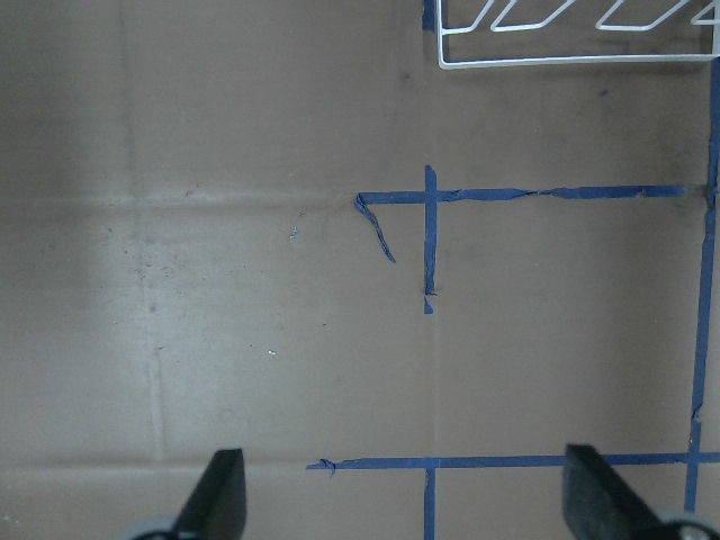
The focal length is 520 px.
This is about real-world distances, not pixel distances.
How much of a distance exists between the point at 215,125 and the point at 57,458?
13.37 inches

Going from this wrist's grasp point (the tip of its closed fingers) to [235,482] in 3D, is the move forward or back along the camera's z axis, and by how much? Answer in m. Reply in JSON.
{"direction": "back", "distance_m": 0.024}

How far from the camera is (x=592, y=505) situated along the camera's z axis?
127 millimetres

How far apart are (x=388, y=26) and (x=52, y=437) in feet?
1.550

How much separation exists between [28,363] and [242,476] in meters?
0.424

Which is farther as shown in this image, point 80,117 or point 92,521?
point 92,521

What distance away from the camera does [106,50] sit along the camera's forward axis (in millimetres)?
434

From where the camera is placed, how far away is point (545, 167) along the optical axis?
44.4 centimetres

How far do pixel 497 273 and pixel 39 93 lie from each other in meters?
0.419

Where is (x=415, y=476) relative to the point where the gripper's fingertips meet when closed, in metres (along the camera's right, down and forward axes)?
(0.037, 0.133, 0.322)

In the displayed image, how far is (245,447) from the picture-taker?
0.480 meters

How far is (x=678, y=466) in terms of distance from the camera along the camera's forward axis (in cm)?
47.8

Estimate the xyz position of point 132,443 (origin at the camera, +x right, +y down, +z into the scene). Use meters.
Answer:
(-0.212, 0.160, 0.481)

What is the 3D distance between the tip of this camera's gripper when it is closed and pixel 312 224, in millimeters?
313

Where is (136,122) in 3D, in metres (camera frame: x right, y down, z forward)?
(-0.191, -0.125, 0.442)

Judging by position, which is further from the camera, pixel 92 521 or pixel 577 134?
pixel 92 521

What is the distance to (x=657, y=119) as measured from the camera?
0.438 metres

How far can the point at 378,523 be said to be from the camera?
489 mm

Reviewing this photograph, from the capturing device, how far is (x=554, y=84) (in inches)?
17.13

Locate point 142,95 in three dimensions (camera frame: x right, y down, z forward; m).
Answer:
(-0.185, -0.147, 0.439)

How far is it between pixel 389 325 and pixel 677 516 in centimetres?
32.5

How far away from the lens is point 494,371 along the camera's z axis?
0.468 meters

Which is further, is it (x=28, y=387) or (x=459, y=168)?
(x=28, y=387)

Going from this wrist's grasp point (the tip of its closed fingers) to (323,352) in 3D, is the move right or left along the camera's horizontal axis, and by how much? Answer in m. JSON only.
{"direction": "left", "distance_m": 0.047}

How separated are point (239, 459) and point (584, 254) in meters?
0.390
